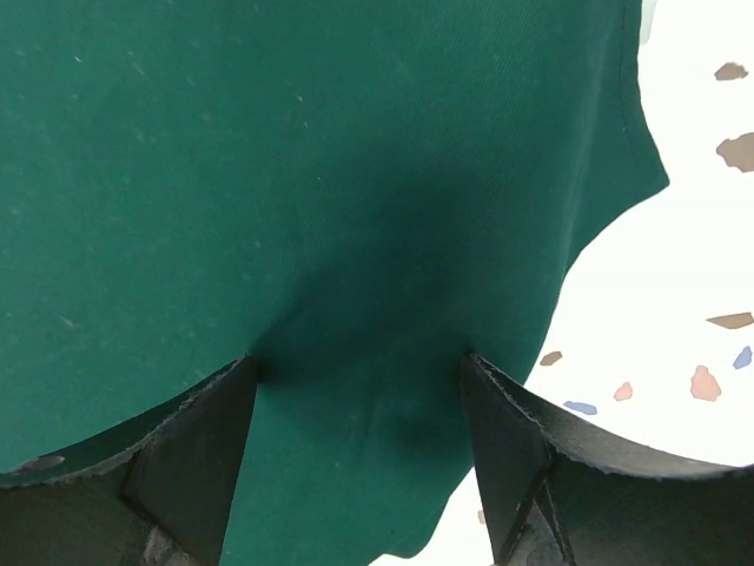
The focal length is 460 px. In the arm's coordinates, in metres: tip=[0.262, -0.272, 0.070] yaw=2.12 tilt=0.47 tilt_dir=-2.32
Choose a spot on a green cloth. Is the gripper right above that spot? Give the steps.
Green cloth: pixel (295, 177)
Spot straight below the gripper: (362, 353)
Gap right in the picture ~ -0.018 m
Gap up in the picture ~ 0.058 m
Picture right, in the arm's axes = (cos(yaw), sin(yaw)) = (cos(2.12), sin(2.12)) = (-0.522, 0.853)
Picture up, in the arm's axes = (-sin(yaw), cos(yaw)) = (-0.853, -0.522)
Move = gap right * picture right + gap up * picture up = -0.018 * (-0.522, 0.853) + 0.058 * (-0.853, -0.522) = (-0.040, -0.046) m
Goal = tip + move = (0.262, -0.272) + (-0.040, -0.046) = (0.222, -0.318) m
Distance to move = sqrt((-0.040)**2 + (-0.046)**2) = 0.061 m
Lined up (within 0.02 m)? 0.061 >= 0.02, so no
